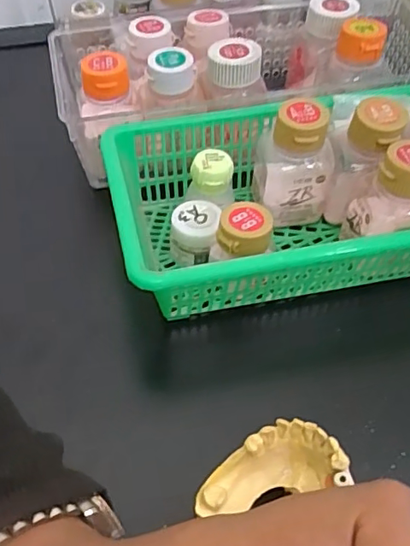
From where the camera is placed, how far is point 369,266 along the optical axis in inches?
12.27

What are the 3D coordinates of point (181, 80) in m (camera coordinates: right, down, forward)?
(-0.015, -0.117, 0.356)

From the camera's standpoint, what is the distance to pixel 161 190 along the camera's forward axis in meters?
0.371

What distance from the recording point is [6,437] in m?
0.188

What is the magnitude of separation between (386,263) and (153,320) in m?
0.138

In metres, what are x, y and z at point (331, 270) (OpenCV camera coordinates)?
(0.071, 0.000, 0.309)

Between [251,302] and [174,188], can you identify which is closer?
[251,302]

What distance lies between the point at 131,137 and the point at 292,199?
10.6cm

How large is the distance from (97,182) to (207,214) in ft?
0.333

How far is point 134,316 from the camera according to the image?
324 millimetres

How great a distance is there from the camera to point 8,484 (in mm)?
162

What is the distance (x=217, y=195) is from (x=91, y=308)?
0.105 metres

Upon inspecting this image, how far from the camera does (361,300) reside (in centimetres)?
33.3

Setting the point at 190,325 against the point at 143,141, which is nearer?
the point at 190,325

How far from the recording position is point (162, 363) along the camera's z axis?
0.998 feet

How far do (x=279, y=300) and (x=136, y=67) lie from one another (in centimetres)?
19.5

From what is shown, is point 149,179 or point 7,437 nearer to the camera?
point 7,437

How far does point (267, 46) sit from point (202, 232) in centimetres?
20.7

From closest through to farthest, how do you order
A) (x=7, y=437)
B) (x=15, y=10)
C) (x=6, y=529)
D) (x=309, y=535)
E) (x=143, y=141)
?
(x=309, y=535)
(x=6, y=529)
(x=7, y=437)
(x=143, y=141)
(x=15, y=10)

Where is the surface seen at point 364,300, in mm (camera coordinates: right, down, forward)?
(96, 18, 334)

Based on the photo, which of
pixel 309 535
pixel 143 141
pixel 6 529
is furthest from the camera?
pixel 143 141

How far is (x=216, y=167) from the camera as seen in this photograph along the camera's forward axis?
332 millimetres

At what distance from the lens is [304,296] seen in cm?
32.4
